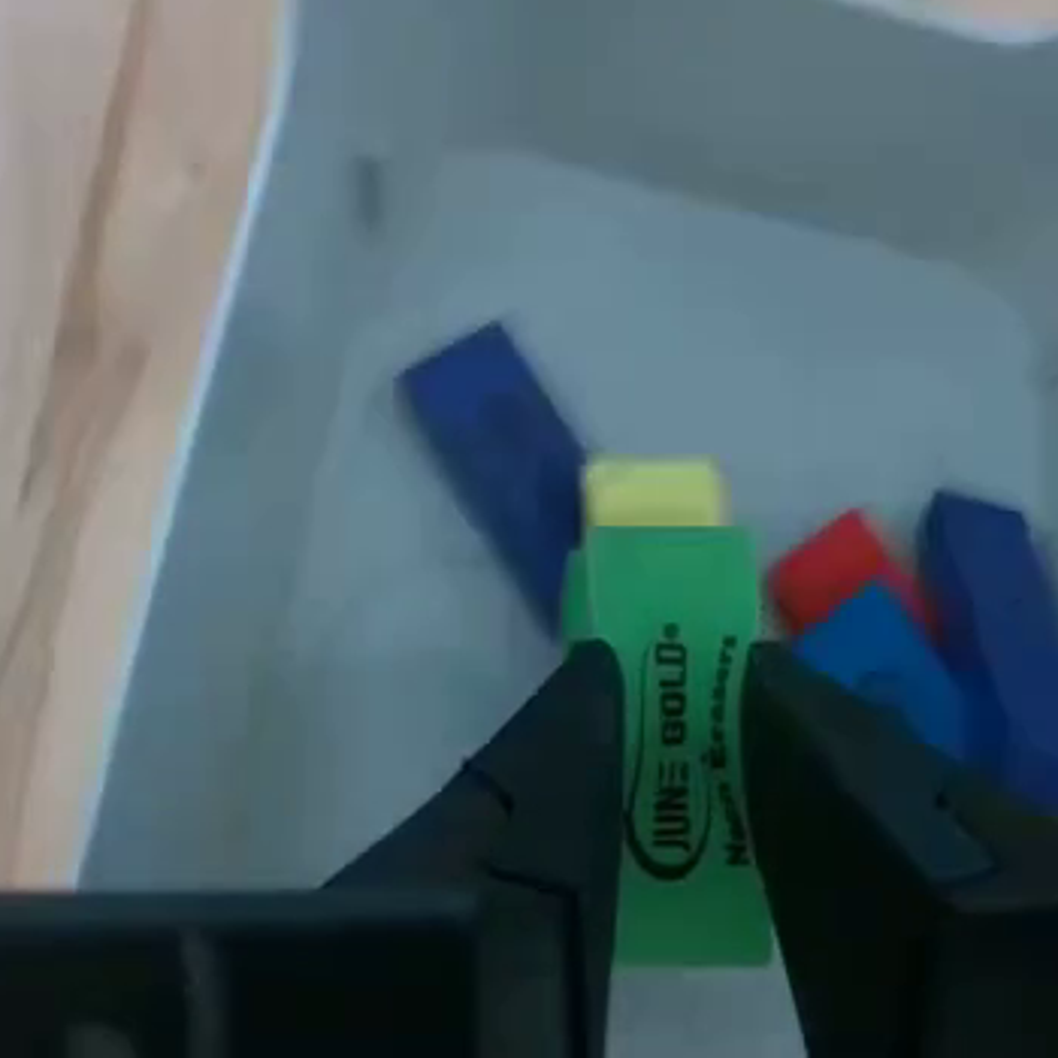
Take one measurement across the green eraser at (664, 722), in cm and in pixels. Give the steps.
Physical size ≈ 4.6 cm
Edge pixels: (659, 531), (671, 963)
Apparent size = sqrt((671 - 659)^2 + (963 - 531)^2) = 432 px
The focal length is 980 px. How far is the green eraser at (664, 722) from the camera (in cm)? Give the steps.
Depth = focal length * physical size / apparent size = 980 * 4.6 / 432 = 10.4 cm
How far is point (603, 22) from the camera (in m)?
0.139
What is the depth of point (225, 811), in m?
0.128
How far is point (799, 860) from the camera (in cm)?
8.3
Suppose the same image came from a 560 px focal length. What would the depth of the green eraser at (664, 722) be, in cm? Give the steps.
Depth = focal length * physical size / apparent size = 560 * 4.6 / 432 = 6.0 cm
